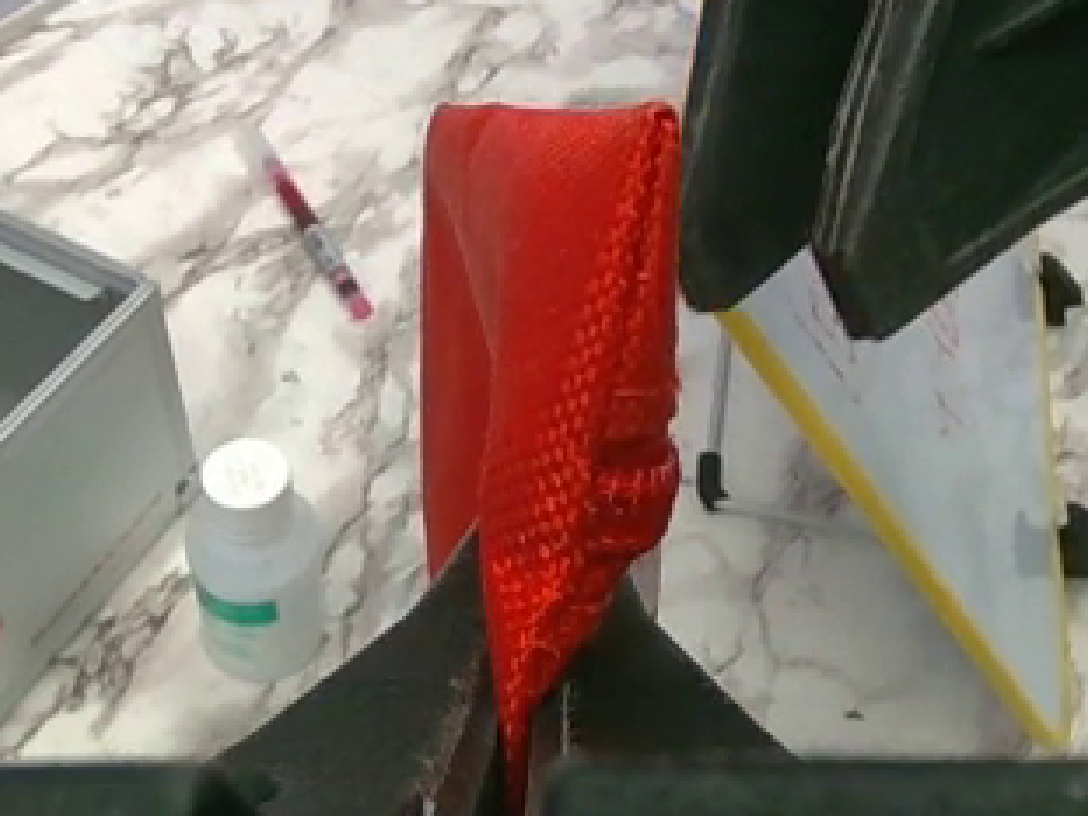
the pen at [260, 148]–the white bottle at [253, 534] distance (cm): 31
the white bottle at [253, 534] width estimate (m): 0.04
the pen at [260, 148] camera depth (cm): 70
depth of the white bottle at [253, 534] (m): 0.45
